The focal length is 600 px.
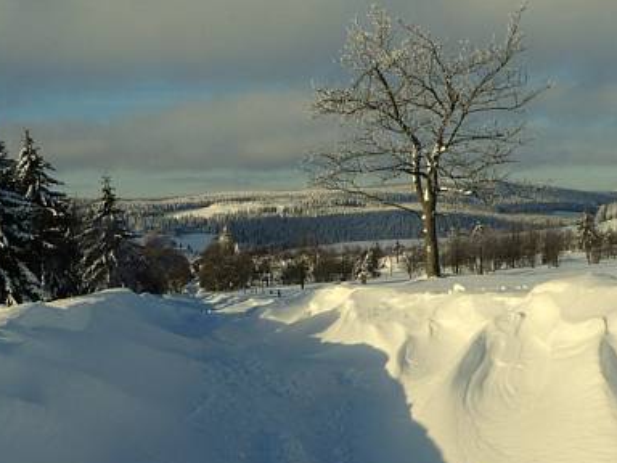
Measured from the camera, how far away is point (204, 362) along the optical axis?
1023cm

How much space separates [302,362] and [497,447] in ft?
16.2

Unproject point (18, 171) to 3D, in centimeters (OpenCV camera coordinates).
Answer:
(-1406, -284, 2813)

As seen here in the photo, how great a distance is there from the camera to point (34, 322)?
26.6 ft

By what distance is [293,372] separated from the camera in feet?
30.6

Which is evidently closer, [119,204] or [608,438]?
[608,438]

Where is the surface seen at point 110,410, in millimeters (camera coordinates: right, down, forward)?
(-2110, 1900, 5915)

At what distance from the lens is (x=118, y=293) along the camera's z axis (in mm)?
17625

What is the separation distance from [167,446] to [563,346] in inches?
166

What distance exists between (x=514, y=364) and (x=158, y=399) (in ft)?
14.0

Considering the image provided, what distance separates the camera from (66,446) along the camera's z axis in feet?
15.5

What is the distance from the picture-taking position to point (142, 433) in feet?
19.3

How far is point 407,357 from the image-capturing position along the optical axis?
843 cm

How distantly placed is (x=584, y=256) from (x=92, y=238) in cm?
5155

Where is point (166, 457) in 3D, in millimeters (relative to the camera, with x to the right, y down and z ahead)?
(-1412, 2240, 5522)

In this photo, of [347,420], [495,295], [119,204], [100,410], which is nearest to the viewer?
[100,410]

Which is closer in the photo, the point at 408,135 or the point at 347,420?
the point at 347,420

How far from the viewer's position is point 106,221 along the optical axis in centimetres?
3530

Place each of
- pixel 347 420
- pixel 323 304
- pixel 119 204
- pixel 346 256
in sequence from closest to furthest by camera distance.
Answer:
pixel 347 420, pixel 323 304, pixel 119 204, pixel 346 256

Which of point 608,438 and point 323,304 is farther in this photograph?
point 323,304

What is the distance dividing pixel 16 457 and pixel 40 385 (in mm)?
1430

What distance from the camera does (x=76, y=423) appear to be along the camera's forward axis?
519 cm

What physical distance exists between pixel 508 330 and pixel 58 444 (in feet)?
17.3
